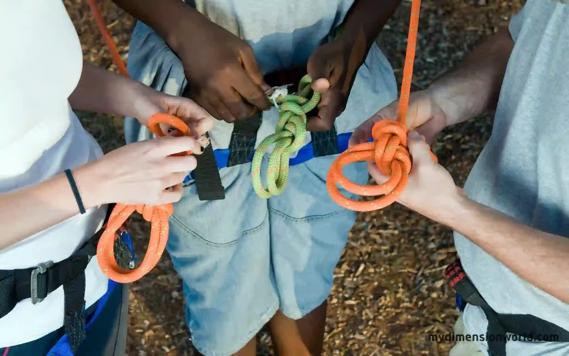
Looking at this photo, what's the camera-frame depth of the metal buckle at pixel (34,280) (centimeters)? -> 109.5 cm
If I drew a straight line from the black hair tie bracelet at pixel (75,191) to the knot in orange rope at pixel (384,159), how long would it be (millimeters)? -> 422 mm
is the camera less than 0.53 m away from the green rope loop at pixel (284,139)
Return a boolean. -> False
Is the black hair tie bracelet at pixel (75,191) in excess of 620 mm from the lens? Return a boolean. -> True
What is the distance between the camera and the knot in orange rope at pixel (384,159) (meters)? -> 0.997 m
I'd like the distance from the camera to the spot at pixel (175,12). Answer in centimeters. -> 117.2 cm
